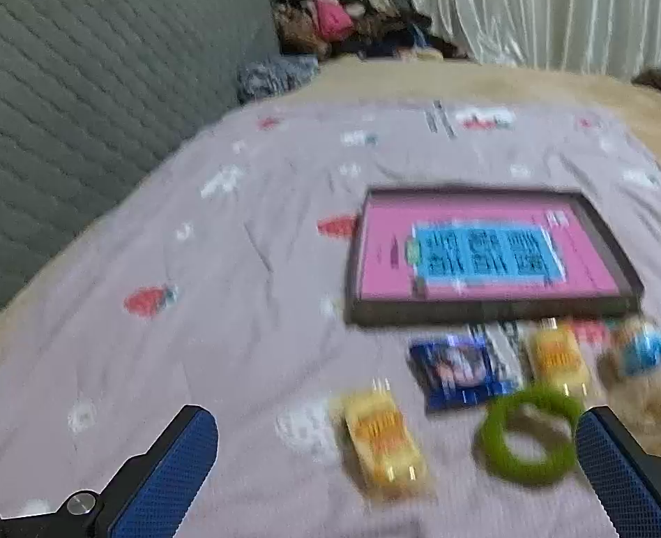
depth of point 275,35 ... 163.4 cm
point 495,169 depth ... 64.2 cm
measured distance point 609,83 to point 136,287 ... 169.3 cm
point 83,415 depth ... 33.0 cm
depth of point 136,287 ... 47.6 cm
